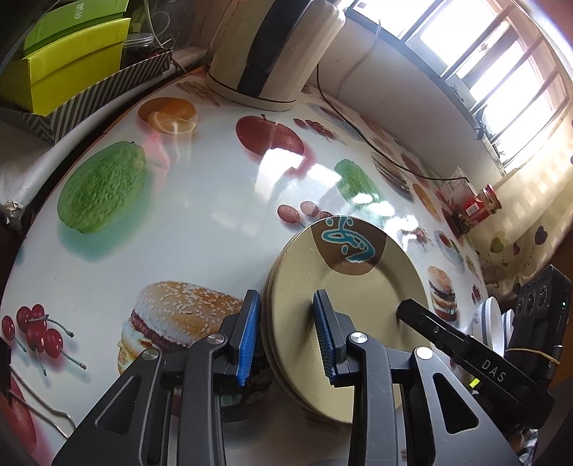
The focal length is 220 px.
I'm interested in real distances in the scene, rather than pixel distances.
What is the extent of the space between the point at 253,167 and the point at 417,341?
0.211 metres

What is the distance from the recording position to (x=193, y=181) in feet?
0.522

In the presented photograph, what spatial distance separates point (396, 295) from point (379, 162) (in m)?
0.259

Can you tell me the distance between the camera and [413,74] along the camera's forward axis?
336mm

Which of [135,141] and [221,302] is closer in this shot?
[221,302]

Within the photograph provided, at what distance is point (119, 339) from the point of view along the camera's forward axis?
9.0 cm

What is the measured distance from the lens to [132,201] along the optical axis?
0.421 feet

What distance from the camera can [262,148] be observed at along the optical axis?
21.3 cm

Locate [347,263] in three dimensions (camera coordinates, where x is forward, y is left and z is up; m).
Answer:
(0.157, -0.046, -0.016)

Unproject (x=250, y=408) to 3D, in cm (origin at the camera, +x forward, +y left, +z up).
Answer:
(10.3, 2.1, -10.1)

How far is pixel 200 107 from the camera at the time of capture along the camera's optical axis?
8.15 inches

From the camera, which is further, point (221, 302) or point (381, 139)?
point (381, 139)

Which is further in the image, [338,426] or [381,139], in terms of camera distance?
[381,139]

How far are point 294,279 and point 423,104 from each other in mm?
567

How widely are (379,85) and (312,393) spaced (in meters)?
0.567

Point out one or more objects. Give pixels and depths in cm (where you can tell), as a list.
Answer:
- carton [454,190]: 42.6 cm
- red jar [483,207]
- striped tray [61,120]
- cream electric kettle [272,53]: 15.1 cm
- fruit-print table [197,215]: 14.8 cm

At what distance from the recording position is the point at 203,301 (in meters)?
0.124

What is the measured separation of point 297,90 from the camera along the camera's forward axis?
259mm
